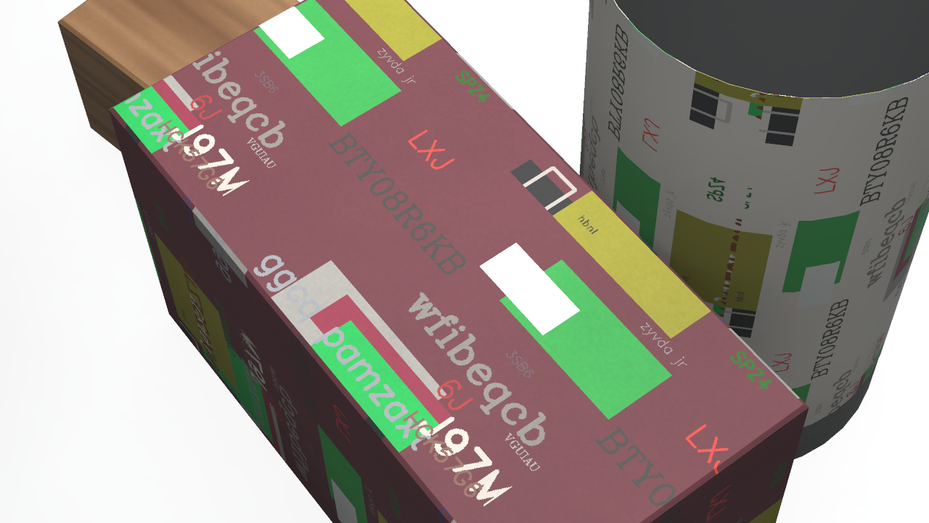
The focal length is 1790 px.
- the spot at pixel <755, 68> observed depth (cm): 28.2
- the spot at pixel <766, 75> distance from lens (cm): 28.2
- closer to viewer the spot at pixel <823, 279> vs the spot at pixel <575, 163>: spot at pixel <823, 279>
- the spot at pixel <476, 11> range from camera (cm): 46.8
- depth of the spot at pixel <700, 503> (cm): 31.2
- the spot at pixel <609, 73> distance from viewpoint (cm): 31.2
